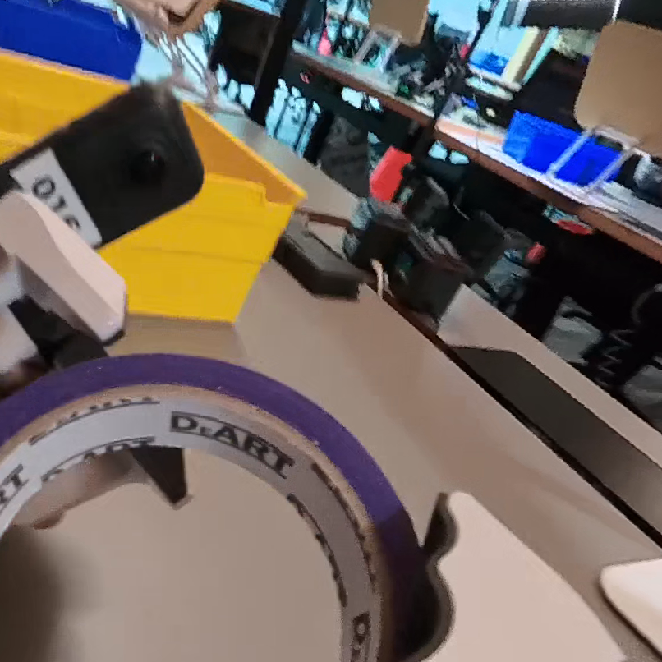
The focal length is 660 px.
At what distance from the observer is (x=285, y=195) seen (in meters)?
0.50

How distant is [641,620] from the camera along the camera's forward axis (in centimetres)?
38.4

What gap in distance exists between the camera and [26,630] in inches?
8.15

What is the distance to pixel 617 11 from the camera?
2128mm

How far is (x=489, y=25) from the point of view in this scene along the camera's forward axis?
237.7 cm

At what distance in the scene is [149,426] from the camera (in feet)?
0.41

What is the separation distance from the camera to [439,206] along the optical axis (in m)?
0.78

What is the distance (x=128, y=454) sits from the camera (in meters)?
0.19
